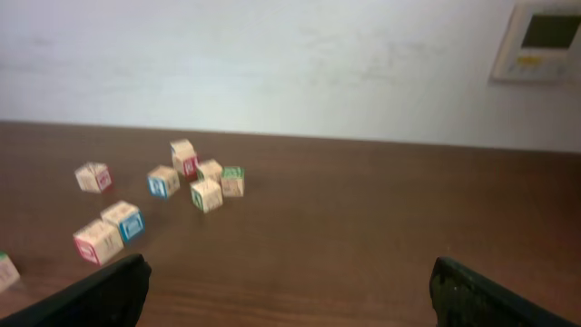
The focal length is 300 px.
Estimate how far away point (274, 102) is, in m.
0.60
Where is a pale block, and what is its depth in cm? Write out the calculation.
Location: (97, 239)
Edges: (80, 254), (117, 229)
Span in pixels = √((117 − 80)² + (254 − 229)²) = 45 px
Physical span ≈ 4.7 cm
Depth = focal length × physical span ÷ span in pixels = 300 × 4.7 ÷ 45 = 31.3 cm
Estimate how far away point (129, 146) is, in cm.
56.7
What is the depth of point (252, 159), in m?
0.54
